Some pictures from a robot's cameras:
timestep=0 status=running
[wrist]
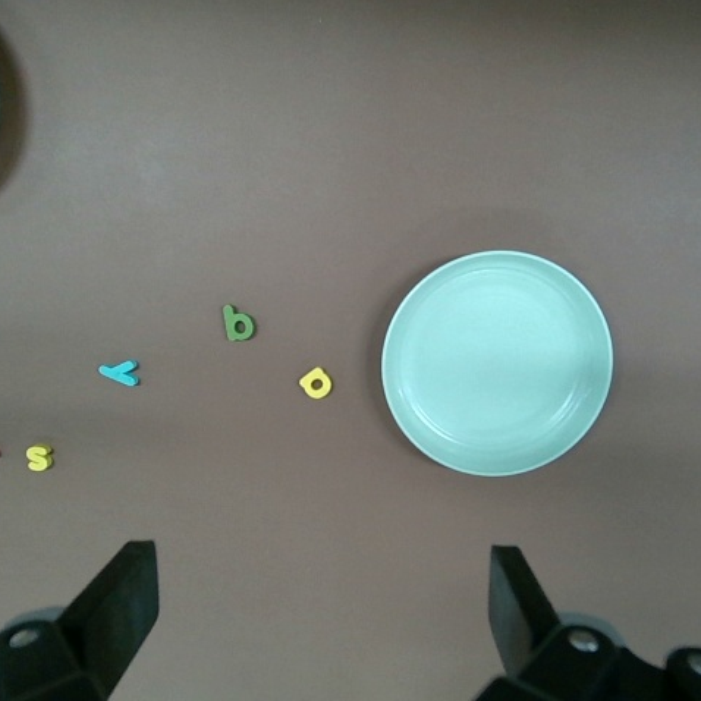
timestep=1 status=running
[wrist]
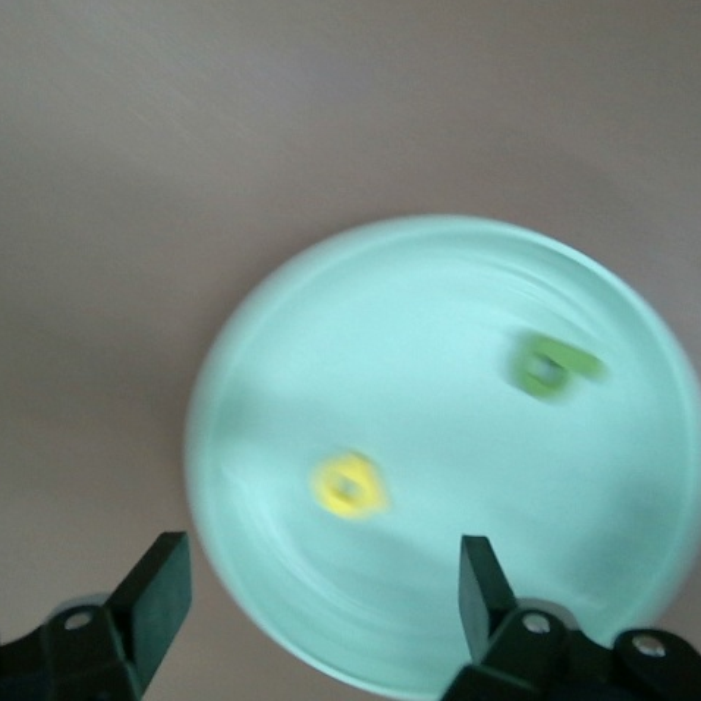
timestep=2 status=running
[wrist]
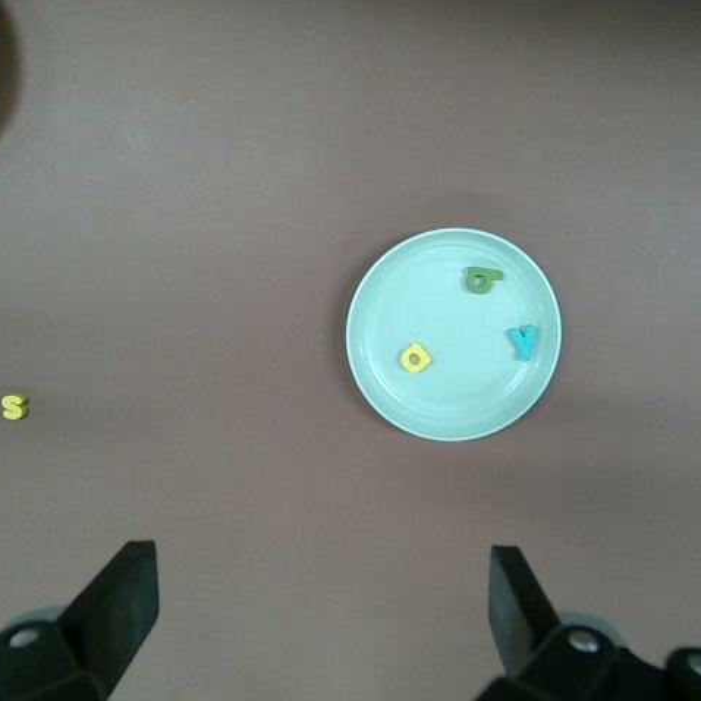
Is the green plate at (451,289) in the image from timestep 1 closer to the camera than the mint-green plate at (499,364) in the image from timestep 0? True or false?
True.

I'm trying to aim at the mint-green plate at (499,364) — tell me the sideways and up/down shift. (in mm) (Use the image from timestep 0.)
Right by 133 millimetres; up by 8 millimetres.

